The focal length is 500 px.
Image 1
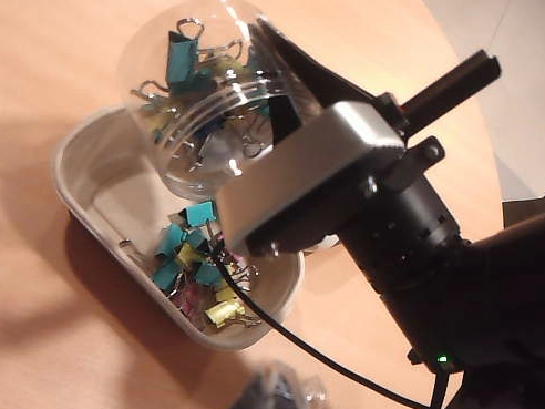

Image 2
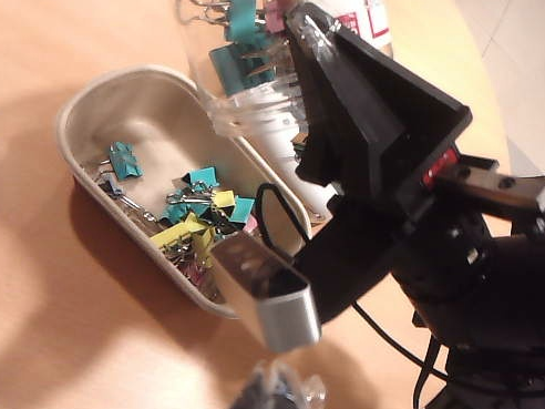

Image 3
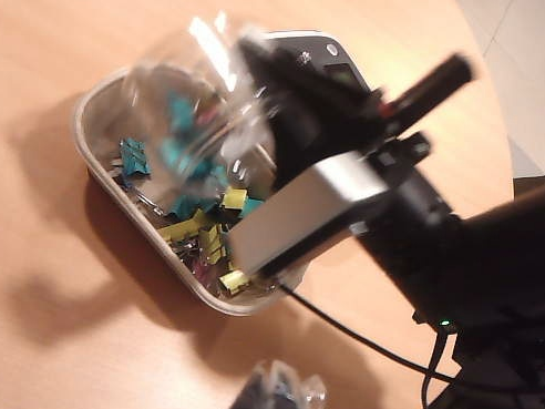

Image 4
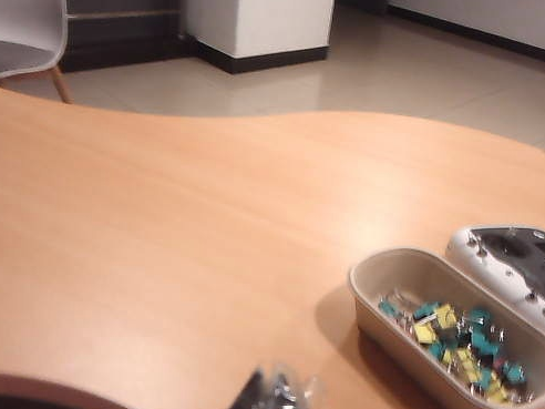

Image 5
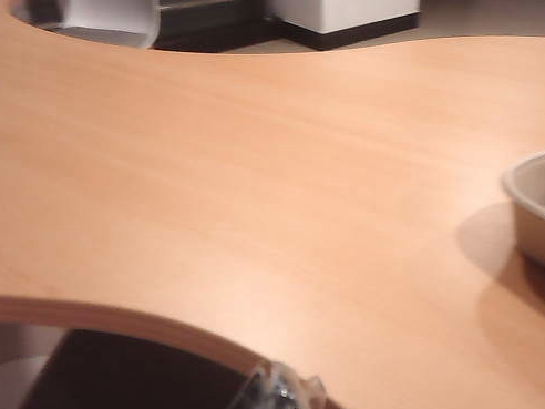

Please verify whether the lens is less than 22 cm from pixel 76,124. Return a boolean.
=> False
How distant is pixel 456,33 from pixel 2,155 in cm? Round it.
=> 335 cm.
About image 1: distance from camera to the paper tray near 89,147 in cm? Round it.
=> 36 cm.
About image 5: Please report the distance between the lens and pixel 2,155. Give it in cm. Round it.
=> 48 cm.
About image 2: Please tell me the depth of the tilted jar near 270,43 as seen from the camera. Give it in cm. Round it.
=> 21 cm.
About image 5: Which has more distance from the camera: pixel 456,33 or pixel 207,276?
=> Pixel 456,33.
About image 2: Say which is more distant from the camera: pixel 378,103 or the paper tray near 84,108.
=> The paper tray near 84,108.
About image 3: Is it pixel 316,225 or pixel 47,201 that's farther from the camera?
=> Pixel 47,201.
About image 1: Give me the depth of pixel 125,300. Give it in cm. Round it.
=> 36 cm.
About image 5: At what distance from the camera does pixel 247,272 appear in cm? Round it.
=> 33 cm.
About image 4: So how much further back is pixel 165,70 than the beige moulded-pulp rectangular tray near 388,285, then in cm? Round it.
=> 259 cm.
